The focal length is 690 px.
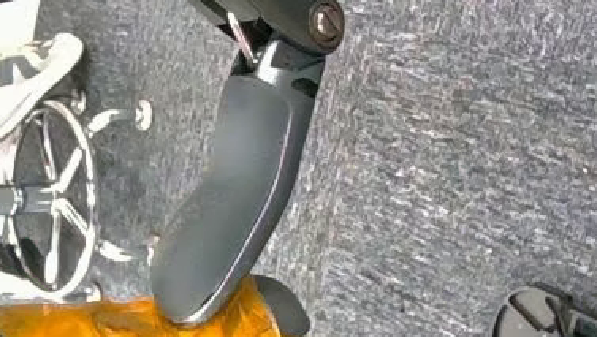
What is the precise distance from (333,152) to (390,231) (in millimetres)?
112

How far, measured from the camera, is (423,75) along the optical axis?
0.679m

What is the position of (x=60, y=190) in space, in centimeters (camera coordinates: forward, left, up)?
(108.7, 37.8, -3.4)

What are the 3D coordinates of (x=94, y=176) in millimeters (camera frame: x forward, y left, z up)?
(1074, 322, -11)

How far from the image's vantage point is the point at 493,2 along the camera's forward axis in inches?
24.52

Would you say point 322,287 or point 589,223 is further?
point 322,287

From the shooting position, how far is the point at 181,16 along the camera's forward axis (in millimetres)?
958

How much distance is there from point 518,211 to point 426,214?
0.321 ft

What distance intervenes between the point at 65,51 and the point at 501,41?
29.95 inches

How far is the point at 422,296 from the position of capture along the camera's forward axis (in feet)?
2.264

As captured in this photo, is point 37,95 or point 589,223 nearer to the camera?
point 589,223

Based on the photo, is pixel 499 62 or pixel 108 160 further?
pixel 108 160

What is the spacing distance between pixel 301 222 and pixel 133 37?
44.0 cm

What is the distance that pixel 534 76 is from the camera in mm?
598

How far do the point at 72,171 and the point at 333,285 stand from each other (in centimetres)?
52.2

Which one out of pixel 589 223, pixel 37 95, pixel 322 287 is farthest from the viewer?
pixel 37 95

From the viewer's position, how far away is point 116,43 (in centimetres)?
106.9

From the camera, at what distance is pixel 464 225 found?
0.653 metres

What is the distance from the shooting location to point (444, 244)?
67.0 centimetres

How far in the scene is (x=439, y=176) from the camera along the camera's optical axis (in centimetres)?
67.1

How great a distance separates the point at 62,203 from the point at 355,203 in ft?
1.804

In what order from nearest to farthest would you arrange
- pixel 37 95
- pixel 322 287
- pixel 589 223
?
pixel 589 223 < pixel 322 287 < pixel 37 95

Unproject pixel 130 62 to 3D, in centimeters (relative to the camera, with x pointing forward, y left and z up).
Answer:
(104.1, 25.9, 16.4)
